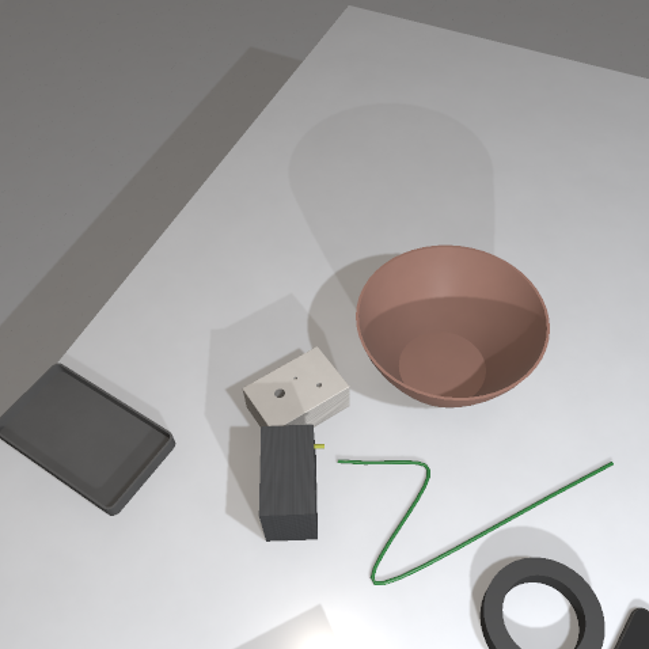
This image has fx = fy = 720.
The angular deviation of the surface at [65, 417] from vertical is 90 deg.
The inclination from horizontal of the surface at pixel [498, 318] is 62 deg.
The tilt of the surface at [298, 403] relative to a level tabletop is 0 deg.
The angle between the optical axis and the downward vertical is 36 deg.
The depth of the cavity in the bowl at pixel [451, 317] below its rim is 99mm.
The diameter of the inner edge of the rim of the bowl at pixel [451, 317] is 198mm.
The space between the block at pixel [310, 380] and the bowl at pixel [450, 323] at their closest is 39mm.
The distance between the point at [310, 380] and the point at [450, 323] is 192mm.
